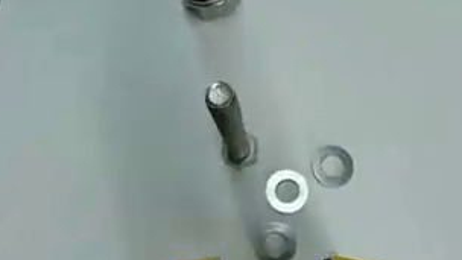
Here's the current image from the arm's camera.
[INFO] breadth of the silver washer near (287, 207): 1.9 cm
